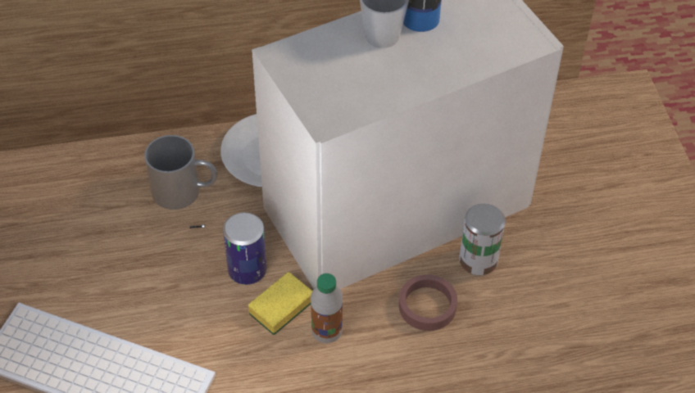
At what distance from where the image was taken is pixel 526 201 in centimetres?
212.5

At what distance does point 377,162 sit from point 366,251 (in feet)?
0.727

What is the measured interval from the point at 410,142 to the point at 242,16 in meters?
0.782

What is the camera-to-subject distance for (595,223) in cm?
212.1

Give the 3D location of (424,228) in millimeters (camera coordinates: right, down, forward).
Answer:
(128, 54, 2021)

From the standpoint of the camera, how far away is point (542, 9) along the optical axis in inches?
102.98

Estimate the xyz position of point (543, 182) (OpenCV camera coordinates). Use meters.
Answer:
(0.354, -0.026, 2.178)

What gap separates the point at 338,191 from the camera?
5.974 feet

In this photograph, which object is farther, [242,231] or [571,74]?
[571,74]

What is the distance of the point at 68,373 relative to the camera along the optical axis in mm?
1904

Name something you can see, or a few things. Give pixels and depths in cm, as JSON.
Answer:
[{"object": "keyboard", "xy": [87, 359], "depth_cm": 192.4}]

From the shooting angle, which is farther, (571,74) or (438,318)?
(571,74)

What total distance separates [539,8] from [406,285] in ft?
2.890

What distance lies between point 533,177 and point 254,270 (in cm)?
50.3

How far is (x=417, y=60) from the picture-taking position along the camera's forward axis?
5.963ft

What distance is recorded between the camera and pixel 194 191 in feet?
6.977

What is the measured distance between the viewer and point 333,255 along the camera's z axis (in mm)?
1943

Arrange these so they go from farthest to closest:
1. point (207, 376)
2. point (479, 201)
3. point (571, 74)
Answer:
point (571, 74) → point (479, 201) → point (207, 376)
